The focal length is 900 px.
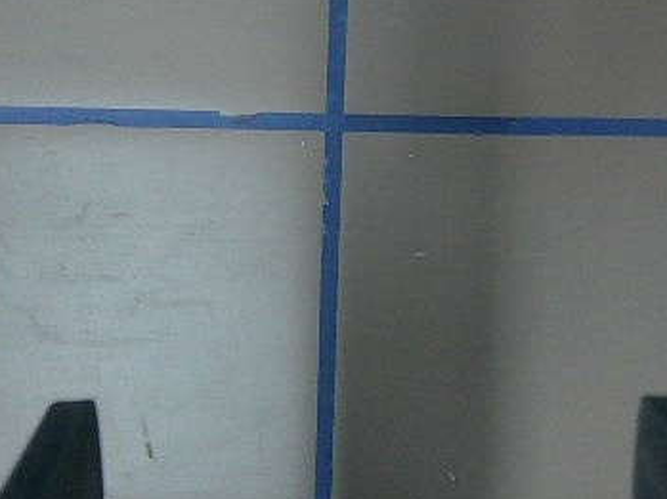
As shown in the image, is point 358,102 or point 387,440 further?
point 387,440

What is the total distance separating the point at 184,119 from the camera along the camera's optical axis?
0.493 metres

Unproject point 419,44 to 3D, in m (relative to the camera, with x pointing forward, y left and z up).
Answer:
(0.491, -0.047, 0.113)

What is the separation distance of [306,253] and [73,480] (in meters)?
0.383

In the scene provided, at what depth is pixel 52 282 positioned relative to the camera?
19.99 inches

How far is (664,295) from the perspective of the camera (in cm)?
52.4

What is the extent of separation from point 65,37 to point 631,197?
1.080ft

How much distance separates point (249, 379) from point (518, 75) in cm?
23.1

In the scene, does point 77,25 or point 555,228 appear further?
point 555,228

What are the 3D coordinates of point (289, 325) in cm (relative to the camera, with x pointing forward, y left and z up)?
(51.9, 2.6, -4.4)

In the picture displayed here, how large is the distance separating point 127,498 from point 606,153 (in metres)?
0.343

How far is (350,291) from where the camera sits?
1.692 feet

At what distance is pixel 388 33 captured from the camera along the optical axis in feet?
1.603

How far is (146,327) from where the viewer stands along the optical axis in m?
0.515

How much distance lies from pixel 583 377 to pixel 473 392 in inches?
2.57

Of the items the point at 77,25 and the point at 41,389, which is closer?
the point at 77,25

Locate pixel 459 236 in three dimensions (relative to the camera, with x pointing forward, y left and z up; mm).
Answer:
(512, -72, 8)

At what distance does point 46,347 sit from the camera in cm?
51.5

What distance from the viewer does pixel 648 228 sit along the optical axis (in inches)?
20.31

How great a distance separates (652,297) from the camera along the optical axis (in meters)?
0.524

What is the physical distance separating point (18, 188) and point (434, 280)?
242mm
